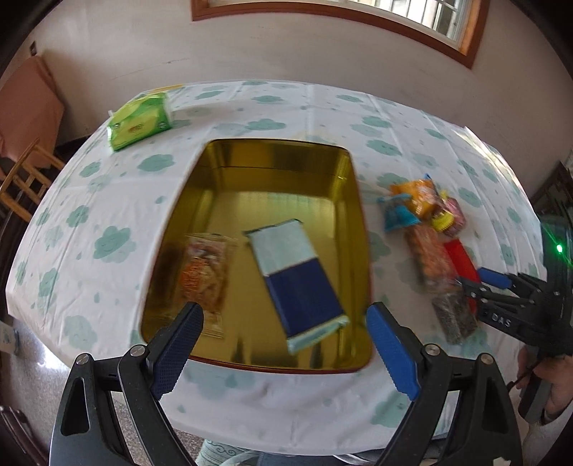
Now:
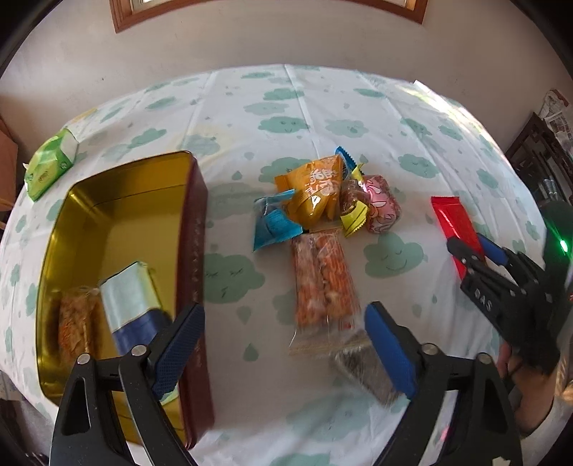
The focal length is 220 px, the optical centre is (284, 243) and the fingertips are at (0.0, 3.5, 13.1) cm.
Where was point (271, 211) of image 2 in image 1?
[399, 205]
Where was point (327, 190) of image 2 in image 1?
[431, 200]
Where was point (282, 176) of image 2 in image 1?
[394, 186]
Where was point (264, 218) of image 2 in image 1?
[393, 209]
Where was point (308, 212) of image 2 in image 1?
[417, 212]
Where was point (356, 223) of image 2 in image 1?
[444, 225]
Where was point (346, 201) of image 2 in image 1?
[438, 210]
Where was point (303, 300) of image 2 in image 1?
[428, 262]
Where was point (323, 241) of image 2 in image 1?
[429, 231]
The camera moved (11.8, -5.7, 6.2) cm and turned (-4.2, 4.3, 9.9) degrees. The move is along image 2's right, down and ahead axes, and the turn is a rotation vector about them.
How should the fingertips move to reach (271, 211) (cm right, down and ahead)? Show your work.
In image 1: (399, 205)
Lens distortion: too large to triangulate
Depth by eye ≈ 17.4 cm
Right of the camera = (x - centre x) × depth / focal length = (271 - 284) × 17.4 / 220 = -1.0 cm
Down from the camera = (y - centre y) × depth / focal length = (211 - 243) × 17.4 / 220 = -2.5 cm
Offset = (right, down, depth) - fingertips = (-1.0, -2.5, 17.4) - (0.0, 3.5, 13.1) = (-1.0, -6.0, 4.3) cm
Between the fingers? no
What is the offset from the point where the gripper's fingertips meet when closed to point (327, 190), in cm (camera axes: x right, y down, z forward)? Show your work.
In image 1: (431, 200)
Lens distortion: too large to triangulate
Depth by eye ≈ 17.2 cm
Right of the camera ≈ 3.4 cm
Down from the camera ≈ -4.3 cm
Offset = (right, down, depth) - fingertips = (3.4, -4.3, 17.2) - (0.0, 3.5, 13.1) = (3.4, -7.8, 4.1) cm
Between the fingers? no
